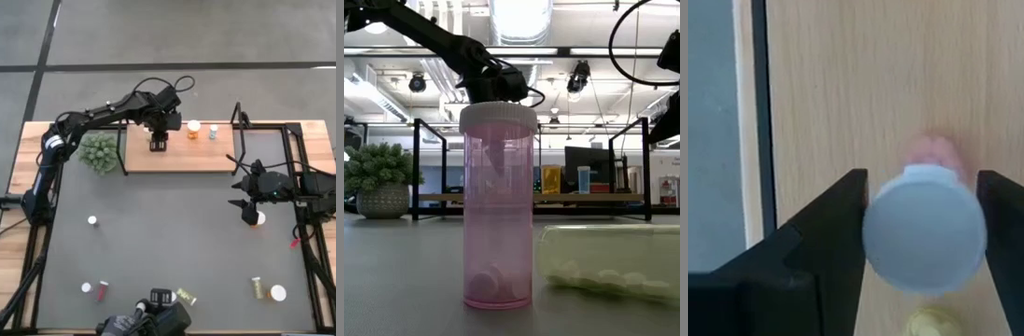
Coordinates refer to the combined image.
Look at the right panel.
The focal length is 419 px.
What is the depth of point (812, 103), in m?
0.16
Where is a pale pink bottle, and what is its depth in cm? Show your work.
Position in the image: (924, 233)
Edge pixels: (862, 229), (985, 229)
Apparent size = 985 - 862 = 123 px
True size ~ 2.6 cm
Depth = focal length * true size / apparent size = 419 * 2.6 / 123 = 8.9 cm
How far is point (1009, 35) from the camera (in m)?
0.14
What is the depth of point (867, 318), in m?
0.16
